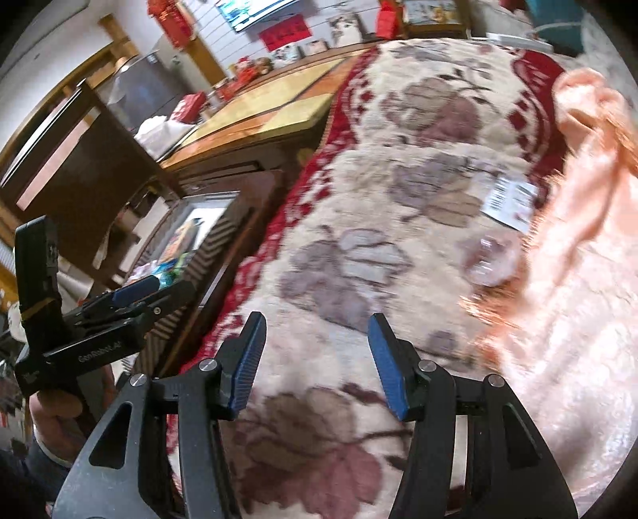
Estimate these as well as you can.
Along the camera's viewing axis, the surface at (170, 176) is 22 in out.
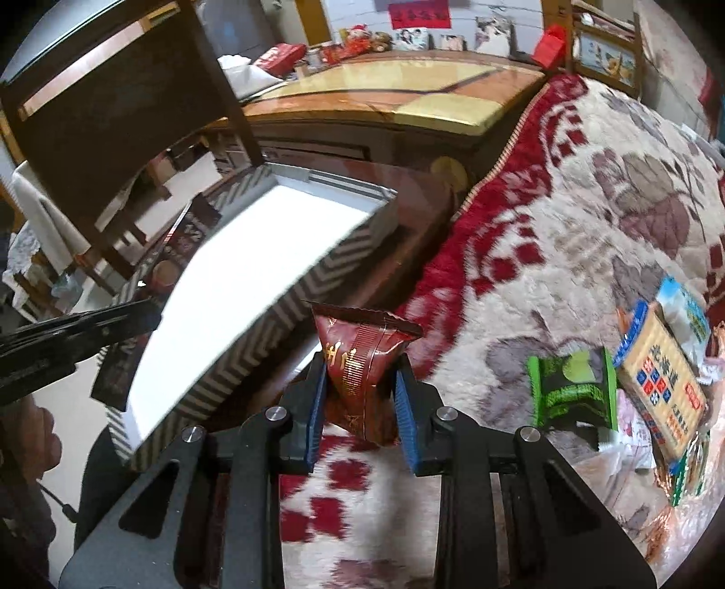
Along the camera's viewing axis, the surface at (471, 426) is 3 in out.
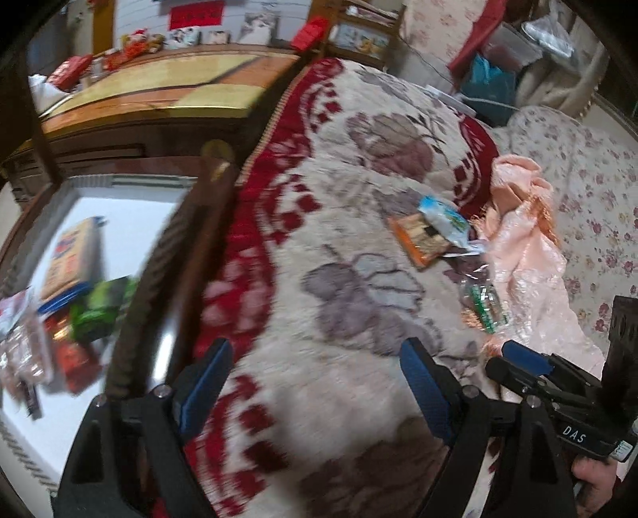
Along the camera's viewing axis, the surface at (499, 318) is 10 in out.
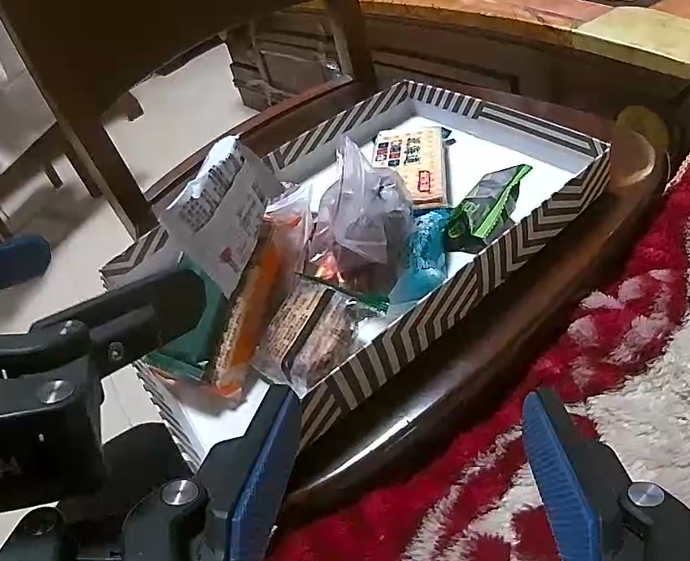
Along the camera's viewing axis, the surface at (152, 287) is 5 in out.
